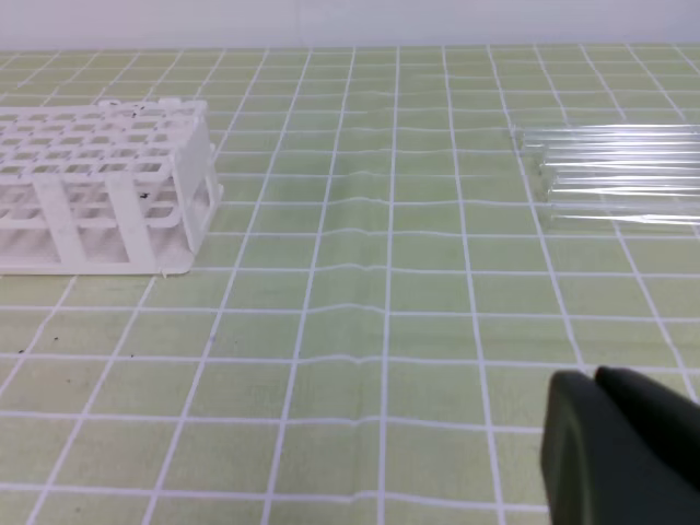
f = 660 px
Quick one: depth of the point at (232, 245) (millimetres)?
About 424 millimetres.
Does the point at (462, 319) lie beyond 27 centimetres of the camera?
Yes.
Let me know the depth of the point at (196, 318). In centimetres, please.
About 36.8 centimetres.
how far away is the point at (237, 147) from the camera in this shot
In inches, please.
About 21.2 inches.
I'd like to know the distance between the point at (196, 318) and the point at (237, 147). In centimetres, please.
About 21.4 centimetres.
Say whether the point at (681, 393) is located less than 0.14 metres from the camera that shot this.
No.
